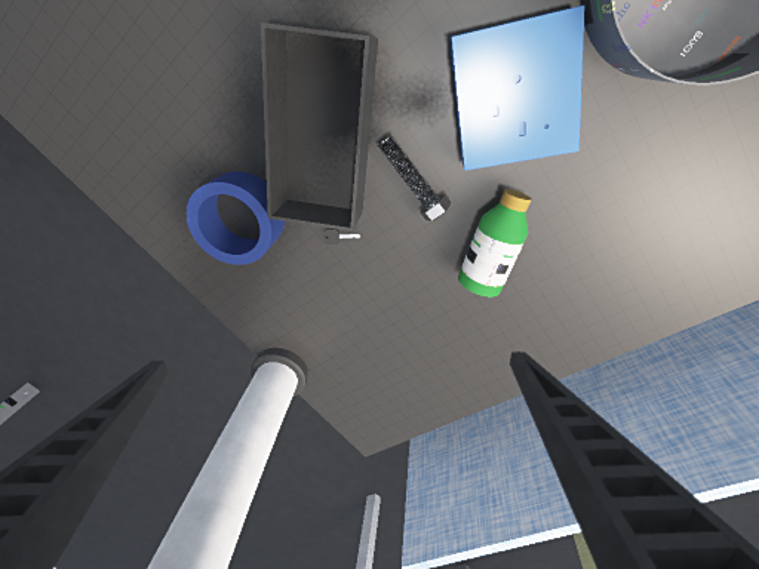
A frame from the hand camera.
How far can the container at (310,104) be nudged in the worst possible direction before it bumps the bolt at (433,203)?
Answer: About 1.2cm.
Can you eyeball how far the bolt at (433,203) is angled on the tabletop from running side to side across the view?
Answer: About 50 deg.
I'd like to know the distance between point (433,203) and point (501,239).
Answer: About 8.5cm.
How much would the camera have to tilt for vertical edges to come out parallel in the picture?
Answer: About 59 deg.
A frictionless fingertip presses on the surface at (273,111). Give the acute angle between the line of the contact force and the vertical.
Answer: About 88 deg.
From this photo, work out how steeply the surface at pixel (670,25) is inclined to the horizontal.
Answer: About 0 deg.
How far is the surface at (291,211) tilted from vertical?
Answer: About 1 deg.
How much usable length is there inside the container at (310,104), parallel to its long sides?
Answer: About 17.6cm.
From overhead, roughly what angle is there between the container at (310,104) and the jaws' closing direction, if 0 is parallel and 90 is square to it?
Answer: About 83 deg.
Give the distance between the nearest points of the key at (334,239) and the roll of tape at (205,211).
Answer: About 5.2cm.
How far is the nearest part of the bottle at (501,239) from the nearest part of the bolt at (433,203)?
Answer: About 3.8cm.
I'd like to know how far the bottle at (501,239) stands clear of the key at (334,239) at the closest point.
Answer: About 13.2cm.
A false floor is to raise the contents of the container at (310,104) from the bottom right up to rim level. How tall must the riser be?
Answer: About 5.8cm.
